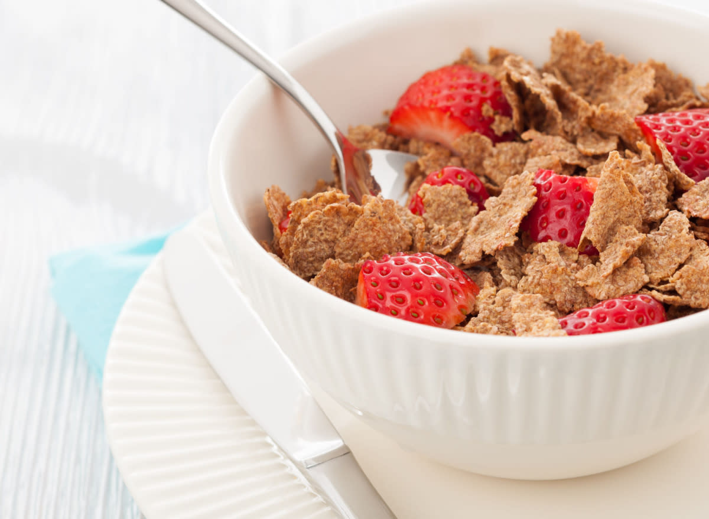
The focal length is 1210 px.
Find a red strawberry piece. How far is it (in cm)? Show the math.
Location: (417, 289)
Opposite edges: (358, 279), (474, 299)
Span in pixels = √((474 - 358)² + (299 - 279)²) = 118 px
Physical span ≈ 3.0 cm
Distance from the camera = focal length · physical span / span in pixels = 1210 · 3.0 / 118 = 30.8 cm
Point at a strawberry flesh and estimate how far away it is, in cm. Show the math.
Location: (449, 106)
Opposite edges: (390, 116), (506, 99)
Span in pixels = √((506 - 390)² + (116 - 99)²) = 117 px
Physical span ≈ 3.7 cm
Distance from the camera = focal length · physical span / span in pixels = 1210 · 3.7 / 117 = 38.3 cm
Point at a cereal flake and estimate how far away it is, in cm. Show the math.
Location: (612, 205)
Opposite edges: (598, 250), (623, 159)
Span in pixels = √((623 - 598)² + (250 - 159)²) = 94 px
Physical span ≈ 2.5 cm
Distance from the camera = focal length · physical span / span in pixels = 1210 · 2.5 / 94 = 32.2 cm
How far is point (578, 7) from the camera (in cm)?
38.4
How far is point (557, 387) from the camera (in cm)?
27.5
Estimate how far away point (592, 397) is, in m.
0.278
